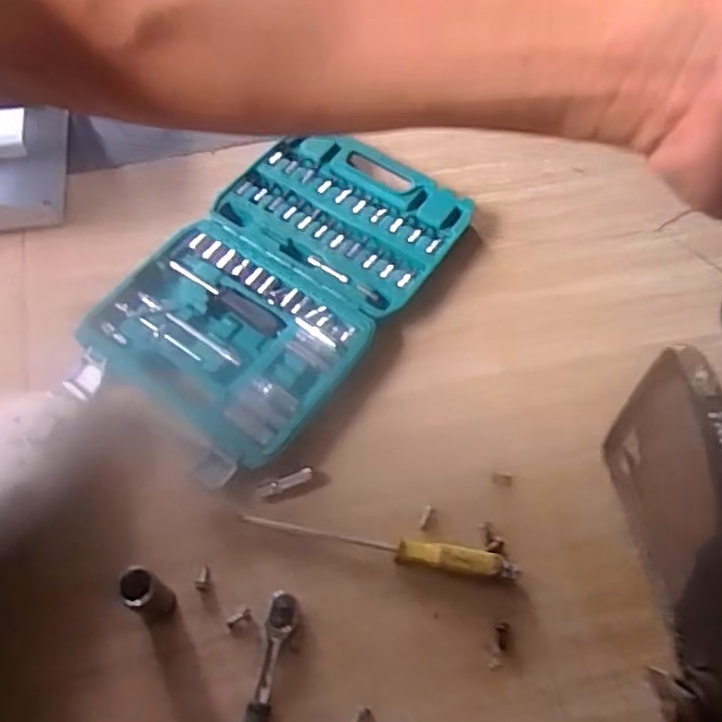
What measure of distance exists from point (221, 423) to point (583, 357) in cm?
36.1

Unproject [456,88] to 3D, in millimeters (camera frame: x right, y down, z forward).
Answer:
(30, -86, 217)

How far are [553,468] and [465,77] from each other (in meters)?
0.476

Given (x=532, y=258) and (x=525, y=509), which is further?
(x=532, y=258)

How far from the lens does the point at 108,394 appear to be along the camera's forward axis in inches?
25.21

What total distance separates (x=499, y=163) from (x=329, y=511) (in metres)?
0.469

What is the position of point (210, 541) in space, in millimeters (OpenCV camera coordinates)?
(-129, 154, 588)

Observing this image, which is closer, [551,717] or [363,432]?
[551,717]

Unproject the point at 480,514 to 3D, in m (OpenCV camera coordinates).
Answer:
(0.104, 0.134, 0.605)

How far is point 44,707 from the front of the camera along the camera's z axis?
53.4cm

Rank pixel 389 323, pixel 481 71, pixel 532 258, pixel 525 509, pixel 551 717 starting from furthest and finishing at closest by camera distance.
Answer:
pixel 532 258 > pixel 389 323 > pixel 525 509 > pixel 551 717 > pixel 481 71

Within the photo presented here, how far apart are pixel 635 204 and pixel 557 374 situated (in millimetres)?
253

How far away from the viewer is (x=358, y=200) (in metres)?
0.757

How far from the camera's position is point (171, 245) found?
28.45 inches

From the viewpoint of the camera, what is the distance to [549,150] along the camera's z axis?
2.730 ft

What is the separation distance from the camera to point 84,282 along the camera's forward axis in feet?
2.367

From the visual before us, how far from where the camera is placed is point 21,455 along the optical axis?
570 mm

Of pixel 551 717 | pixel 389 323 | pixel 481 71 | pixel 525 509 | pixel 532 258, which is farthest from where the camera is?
pixel 532 258

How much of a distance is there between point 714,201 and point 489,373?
1.500ft

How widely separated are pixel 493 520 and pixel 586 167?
0.457 meters

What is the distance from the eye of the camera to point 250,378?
0.651 metres

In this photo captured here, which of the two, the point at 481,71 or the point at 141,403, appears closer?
the point at 481,71

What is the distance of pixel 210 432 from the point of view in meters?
0.619
